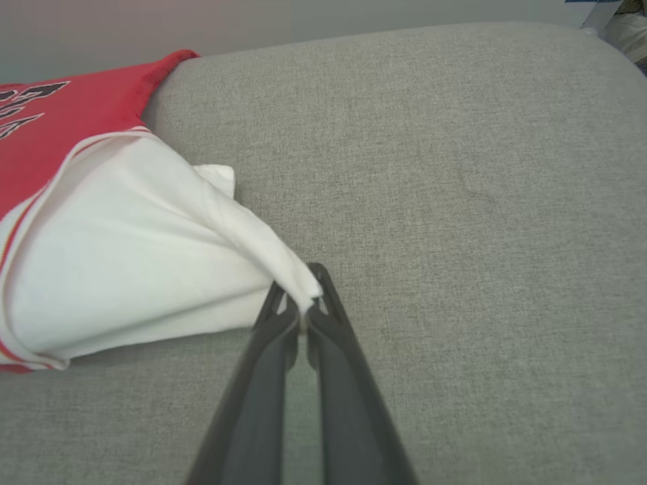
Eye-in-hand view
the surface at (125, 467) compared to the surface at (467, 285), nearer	The surface at (125, 467).
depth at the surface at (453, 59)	10 inches.
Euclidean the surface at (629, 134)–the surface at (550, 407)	7 inches.
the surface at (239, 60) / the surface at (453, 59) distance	6 inches.
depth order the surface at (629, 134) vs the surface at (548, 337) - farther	The surface at (629, 134).
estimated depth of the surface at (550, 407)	6 inches.
